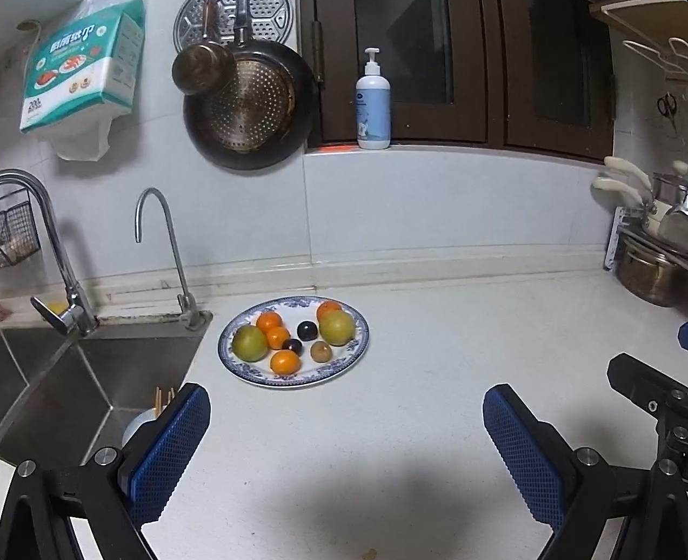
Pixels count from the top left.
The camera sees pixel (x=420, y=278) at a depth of sixty-four centimetres.
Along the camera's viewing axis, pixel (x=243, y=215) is fifty-eight centimetres out.
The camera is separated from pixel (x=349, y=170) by fifty-five centimetres.
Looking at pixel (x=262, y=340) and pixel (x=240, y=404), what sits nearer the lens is pixel (x=240, y=404).
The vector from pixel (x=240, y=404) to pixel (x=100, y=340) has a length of thirty-nine centimetres.
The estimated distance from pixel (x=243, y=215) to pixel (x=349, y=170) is twenty-one centimetres.
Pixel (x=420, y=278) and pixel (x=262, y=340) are thirty-four centimetres apart.
